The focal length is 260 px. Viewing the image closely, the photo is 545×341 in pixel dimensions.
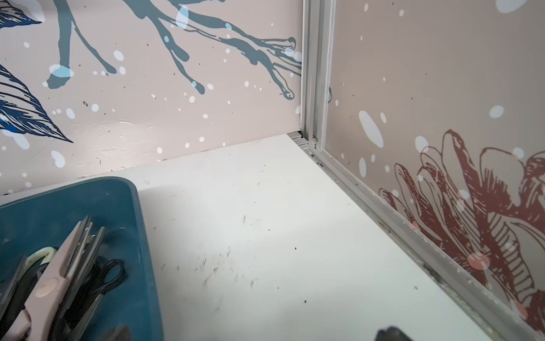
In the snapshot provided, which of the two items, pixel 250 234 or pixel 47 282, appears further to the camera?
pixel 250 234

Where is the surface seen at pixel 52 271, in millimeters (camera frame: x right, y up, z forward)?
(-184, -78, 196)

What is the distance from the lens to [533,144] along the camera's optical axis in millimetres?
234

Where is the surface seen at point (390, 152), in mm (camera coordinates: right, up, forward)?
(162, 21, 384)

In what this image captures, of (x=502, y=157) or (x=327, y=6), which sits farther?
(x=327, y=6)

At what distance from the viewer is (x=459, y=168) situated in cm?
29.8

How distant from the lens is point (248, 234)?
0.291 m

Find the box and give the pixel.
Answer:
[127, 210]

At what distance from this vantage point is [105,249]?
258mm

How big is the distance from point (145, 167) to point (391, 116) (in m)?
0.371

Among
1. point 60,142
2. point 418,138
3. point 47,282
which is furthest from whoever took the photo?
point 60,142

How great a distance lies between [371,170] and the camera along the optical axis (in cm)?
42.4

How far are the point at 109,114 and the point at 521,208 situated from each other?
529mm

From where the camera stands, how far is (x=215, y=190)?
36.2cm

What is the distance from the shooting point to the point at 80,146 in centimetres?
41.3

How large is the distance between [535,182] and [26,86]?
605 mm

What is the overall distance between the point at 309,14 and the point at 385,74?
0.563 ft

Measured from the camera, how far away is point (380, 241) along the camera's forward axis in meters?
0.288
